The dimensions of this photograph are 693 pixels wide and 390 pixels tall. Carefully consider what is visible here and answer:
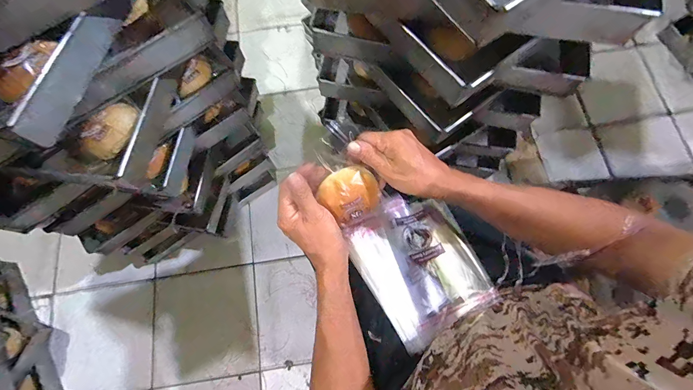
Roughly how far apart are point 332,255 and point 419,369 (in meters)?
0.189

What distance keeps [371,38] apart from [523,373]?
0.494 meters

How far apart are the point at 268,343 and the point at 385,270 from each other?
63.0 cm

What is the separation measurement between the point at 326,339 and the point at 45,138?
41.1 centimetres

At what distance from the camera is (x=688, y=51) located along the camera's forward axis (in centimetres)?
109.6

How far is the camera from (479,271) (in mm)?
496

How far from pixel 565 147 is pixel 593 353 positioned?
3.620 feet

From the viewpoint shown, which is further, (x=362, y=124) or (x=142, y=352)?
(x=142, y=352)

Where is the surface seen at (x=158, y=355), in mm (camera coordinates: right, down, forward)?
(-544, 464, 934)

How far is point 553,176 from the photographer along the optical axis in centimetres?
110.9

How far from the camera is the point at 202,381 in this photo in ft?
2.983

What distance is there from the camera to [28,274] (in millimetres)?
957

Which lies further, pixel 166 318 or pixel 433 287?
pixel 166 318

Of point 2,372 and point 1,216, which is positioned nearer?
point 1,216

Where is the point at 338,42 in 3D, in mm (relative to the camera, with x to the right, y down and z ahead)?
(-14, -260, 552)

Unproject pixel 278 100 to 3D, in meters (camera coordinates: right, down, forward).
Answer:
(-0.246, -0.343, 1.171)

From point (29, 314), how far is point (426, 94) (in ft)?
3.953

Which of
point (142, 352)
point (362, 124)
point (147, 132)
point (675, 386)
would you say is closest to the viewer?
point (675, 386)

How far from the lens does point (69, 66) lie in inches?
15.26

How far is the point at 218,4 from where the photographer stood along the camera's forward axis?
715mm

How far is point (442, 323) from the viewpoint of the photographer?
46.5 centimetres

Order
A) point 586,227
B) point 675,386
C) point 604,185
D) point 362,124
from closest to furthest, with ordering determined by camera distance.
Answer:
point 675,386
point 586,227
point 362,124
point 604,185

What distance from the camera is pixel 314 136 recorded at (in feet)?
3.872
